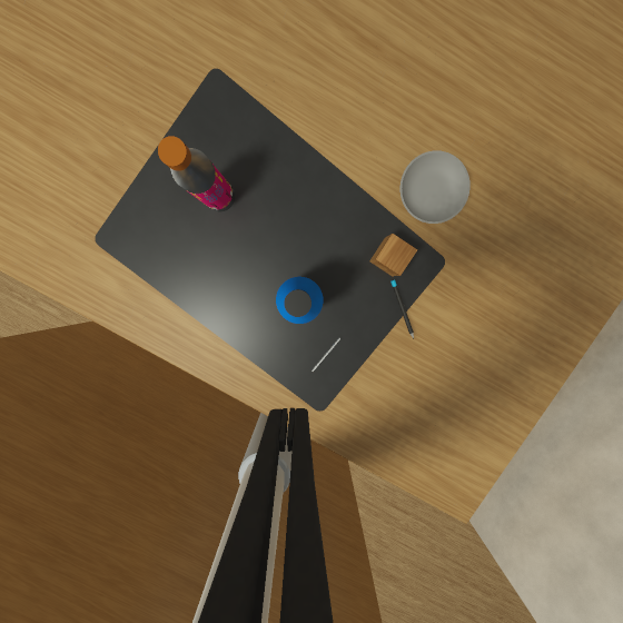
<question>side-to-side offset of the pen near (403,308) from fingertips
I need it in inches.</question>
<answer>For the pen near (403,308): 6.7 in to the right.</answer>
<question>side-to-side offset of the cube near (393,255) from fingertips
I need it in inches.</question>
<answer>For the cube near (393,255): 5.5 in to the right.</answer>
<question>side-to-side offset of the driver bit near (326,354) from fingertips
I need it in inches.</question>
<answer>For the driver bit near (326,354): 1.7 in to the right.</answer>
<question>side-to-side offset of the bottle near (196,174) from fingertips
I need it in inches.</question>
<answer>For the bottle near (196,174): 4.6 in to the left.</answer>
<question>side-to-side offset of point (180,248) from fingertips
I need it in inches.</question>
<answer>For point (180,248): 7.7 in to the left.</answer>
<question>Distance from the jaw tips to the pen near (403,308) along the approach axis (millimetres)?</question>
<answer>About 335 mm, forward only.</answer>
